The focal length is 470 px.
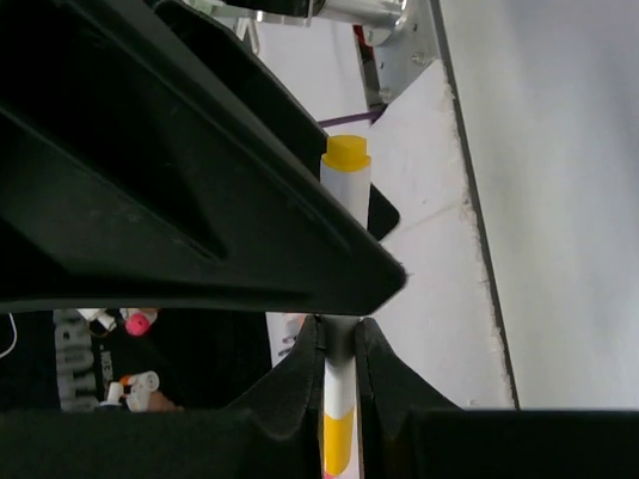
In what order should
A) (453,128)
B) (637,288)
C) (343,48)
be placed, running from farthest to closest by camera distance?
(343,48) > (453,128) > (637,288)

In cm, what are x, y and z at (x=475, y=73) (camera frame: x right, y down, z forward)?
(12.2, -13.0, 36.3)

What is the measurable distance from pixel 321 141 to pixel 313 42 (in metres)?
0.541

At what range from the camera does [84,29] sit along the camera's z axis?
78mm

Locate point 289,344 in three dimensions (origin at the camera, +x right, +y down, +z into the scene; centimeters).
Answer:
(-5.0, 17.7, 79.0)

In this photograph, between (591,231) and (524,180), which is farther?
(524,180)

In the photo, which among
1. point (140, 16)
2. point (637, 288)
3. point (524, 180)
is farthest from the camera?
point (524, 180)

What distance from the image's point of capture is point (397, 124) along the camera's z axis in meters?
0.461

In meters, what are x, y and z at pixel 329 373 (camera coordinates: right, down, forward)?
(0.003, 0.041, 0.142)

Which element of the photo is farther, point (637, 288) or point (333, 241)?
point (637, 288)

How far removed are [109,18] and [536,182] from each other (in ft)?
0.984

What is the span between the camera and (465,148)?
1.234ft

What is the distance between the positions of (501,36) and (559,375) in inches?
9.60

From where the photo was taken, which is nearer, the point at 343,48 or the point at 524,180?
the point at 524,180

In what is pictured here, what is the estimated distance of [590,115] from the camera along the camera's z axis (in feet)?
0.898

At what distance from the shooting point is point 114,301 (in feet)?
0.302

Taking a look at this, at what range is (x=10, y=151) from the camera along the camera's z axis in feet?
0.293

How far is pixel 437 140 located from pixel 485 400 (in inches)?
8.68

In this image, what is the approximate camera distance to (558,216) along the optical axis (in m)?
0.297

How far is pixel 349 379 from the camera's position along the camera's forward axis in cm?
14.5

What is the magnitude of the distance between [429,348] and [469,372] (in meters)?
0.056

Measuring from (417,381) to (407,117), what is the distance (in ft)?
1.270

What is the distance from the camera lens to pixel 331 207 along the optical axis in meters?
0.088
